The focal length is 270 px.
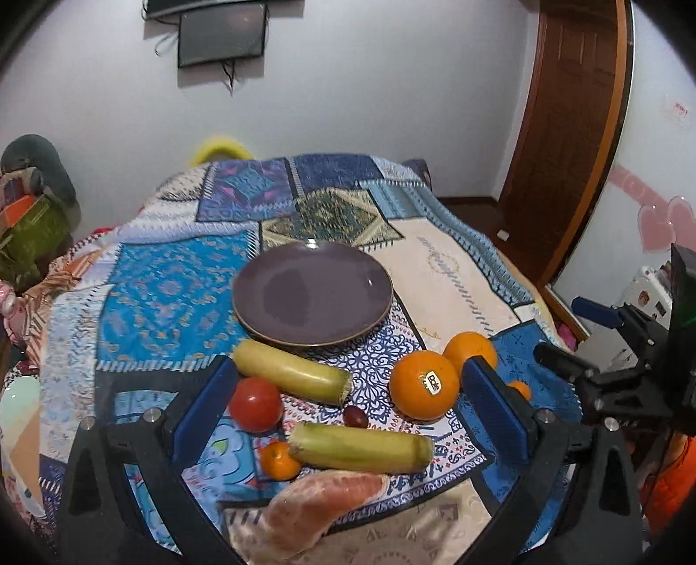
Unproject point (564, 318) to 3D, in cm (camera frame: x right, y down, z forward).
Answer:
(108.6, 18.6, 102.9)

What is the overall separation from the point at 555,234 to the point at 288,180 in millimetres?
1861

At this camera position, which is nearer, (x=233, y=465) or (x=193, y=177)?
(x=233, y=465)

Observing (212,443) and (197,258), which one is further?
(197,258)

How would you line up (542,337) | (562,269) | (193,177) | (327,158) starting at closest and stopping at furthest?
(542,337) → (193,177) → (327,158) → (562,269)

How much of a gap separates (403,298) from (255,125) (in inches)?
46.94

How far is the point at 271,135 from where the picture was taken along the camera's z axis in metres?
1.156

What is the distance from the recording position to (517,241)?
168.6cm

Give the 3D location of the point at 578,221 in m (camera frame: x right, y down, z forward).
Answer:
(1.054, -0.276, 0.878)

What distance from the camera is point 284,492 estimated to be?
150 millimetres

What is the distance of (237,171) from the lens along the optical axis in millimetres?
555

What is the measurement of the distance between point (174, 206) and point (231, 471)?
473mm

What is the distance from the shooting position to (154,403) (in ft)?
0.641

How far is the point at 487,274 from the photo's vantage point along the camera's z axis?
40.2 centimetres

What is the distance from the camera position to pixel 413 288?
0.361 meters

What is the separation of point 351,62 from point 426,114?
1.880 ft

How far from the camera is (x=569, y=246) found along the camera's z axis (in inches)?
38.14

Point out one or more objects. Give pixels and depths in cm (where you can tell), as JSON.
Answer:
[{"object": "small mandarin", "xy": [279, 459], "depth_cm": 16.8}, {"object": "empty purple plate", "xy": [312, 293], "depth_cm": 33.3}, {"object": "wooden door", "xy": [565, 129]}, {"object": "dark grape", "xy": [355, 415], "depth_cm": 21.4}, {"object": "patchwork cloth", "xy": [173, 287], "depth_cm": 30.8}, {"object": "red tomato", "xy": [255, 404], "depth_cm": 19.3}]
